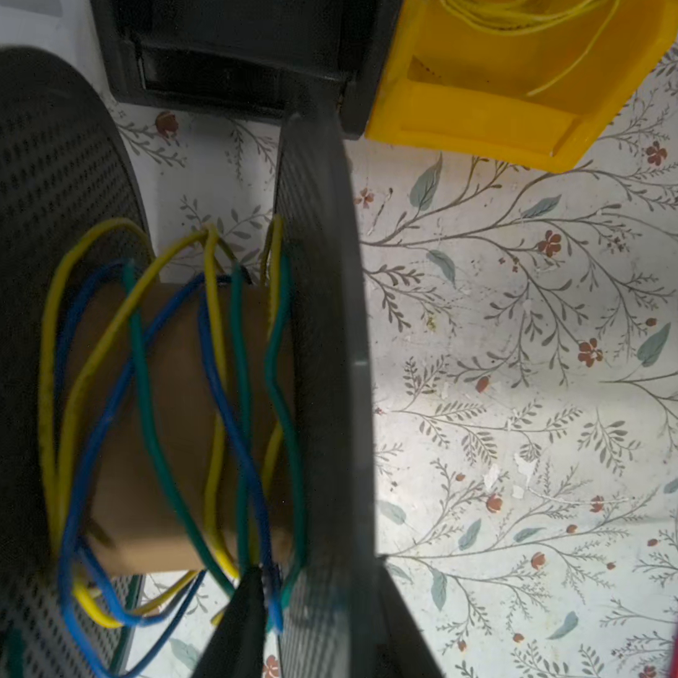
Relative to the jaws, the side-to-side position of the yellow bin located at (496,115) is 9.5cm to the right.
Counting only the direction the gripper points, the yellow bin located at (496,115) is ahead of the jaw tips by 17.4cm.
In the gripper frame, the yellow bin located at (496,115)'s up/down displacement from the approach line is 9.4cm up.
